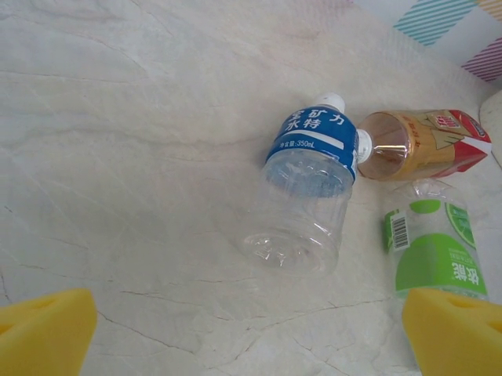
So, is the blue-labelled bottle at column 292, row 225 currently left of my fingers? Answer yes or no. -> no
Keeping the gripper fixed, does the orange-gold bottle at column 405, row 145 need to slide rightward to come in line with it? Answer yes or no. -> no
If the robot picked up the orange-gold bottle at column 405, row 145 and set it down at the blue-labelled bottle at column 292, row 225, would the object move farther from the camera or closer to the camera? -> closer
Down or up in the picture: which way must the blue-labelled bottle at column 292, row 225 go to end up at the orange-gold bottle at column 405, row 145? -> up
